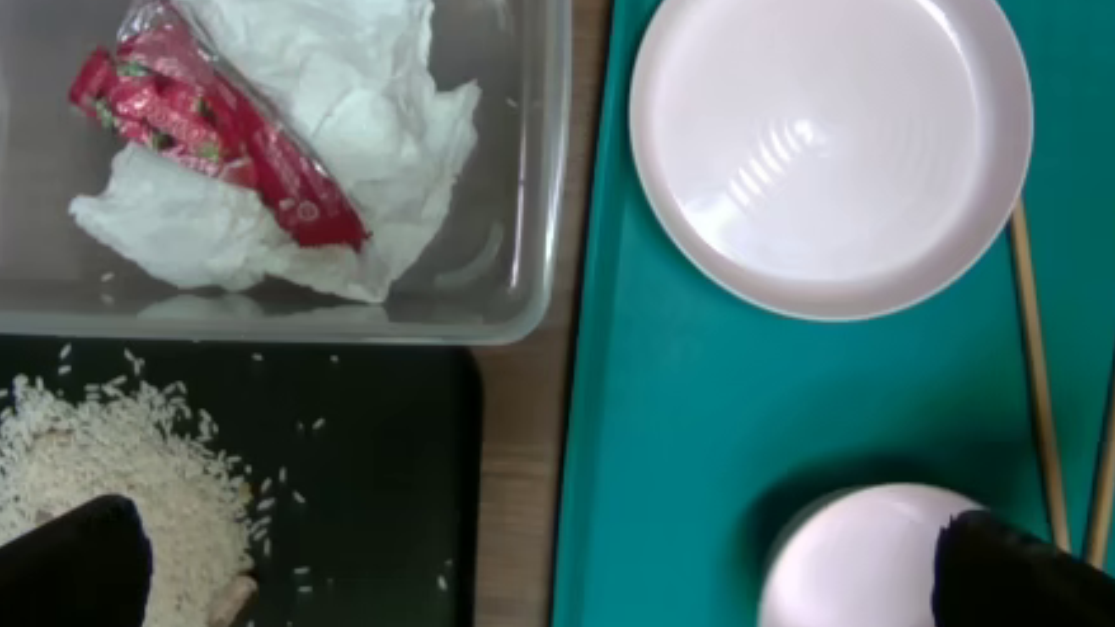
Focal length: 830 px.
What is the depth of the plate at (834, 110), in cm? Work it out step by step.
True span ≈ 18.7 cm
Opposite edges: (631, 116), (1032, 116)
Span in the image = 1032 - 631 = 401 px
Distance = focal length * true span / span in the image = 830 * 18.7 / 401 = 38.7 cm
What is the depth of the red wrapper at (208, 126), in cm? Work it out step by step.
True span ≈ 12.9 cm
Opposite edges: (115, 49), (356, 248)
Span in the image = sqrt((356 - 115)^2 + (248 - 49)^2) = 313 px
Distance = focal length * true span / span in the image = 830 * 12.9 / 313 = 34.2 cm
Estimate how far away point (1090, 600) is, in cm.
7.2
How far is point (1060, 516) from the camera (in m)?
0.393
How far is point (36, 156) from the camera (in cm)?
38.0
